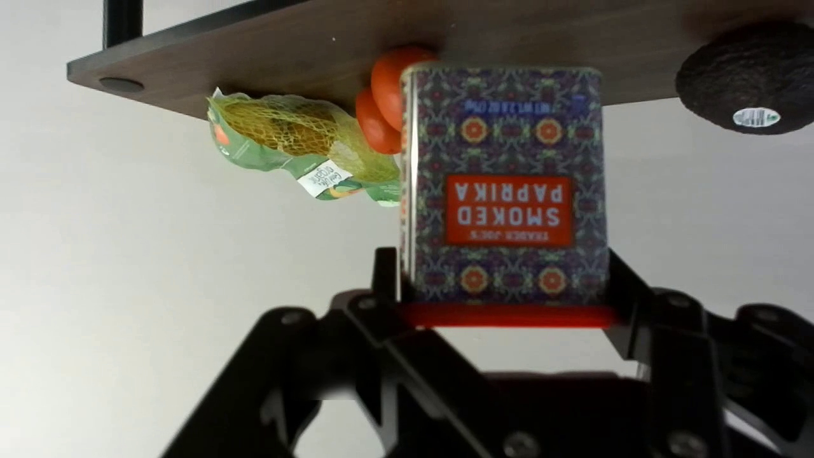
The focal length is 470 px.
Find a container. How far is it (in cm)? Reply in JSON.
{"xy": [505, 152], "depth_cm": 13.9}
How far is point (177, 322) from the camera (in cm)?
93.7
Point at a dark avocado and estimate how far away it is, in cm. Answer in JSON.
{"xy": [750, 76], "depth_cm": 28.3}
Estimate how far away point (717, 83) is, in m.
0.30
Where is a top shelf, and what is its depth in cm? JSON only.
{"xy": [293, 51], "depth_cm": 33.6}
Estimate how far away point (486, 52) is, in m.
0.34
